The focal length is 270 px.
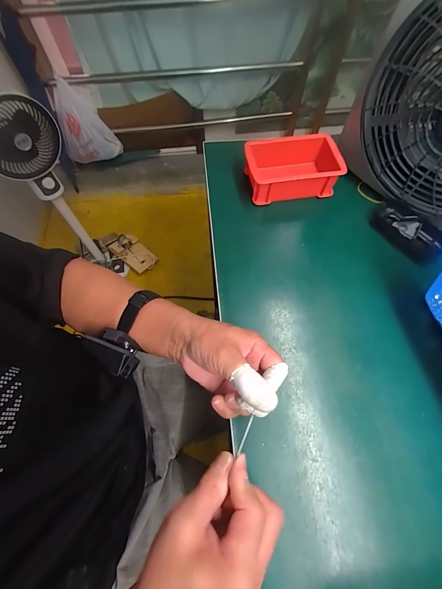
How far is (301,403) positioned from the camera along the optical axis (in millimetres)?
326

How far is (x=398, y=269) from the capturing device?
1.290 feet

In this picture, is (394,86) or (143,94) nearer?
(394,86)

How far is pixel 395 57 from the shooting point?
34.5cm

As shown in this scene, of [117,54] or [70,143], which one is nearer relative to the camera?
[117,54]

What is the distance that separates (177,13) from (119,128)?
0.52 metres

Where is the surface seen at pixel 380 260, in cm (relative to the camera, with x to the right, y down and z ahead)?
(23.7, -5.0, 40.2)

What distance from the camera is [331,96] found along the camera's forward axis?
4.110ft

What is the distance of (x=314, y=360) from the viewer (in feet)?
1.14

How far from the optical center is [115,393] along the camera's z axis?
0.39m

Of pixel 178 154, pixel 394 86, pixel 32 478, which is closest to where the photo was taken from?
pixel 32 478

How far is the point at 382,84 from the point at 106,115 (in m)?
1.27

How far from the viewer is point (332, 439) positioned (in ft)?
1.01

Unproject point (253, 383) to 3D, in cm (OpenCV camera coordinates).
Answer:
(2.9, 8.0, 24.3)

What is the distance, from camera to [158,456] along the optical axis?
0.43m

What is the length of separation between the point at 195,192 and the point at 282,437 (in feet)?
4.89

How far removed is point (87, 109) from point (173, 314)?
1300 millimetres

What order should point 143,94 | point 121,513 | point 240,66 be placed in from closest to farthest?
point 121,513
point 240,66
point 143,94

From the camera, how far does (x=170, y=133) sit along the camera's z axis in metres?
1.35

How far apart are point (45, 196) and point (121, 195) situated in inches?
27.03

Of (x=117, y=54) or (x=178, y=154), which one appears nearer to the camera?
(x=117, y=54)

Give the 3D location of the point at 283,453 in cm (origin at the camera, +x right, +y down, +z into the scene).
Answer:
(7.1, 17.8, 30.3)

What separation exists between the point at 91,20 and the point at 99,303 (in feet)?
4.07
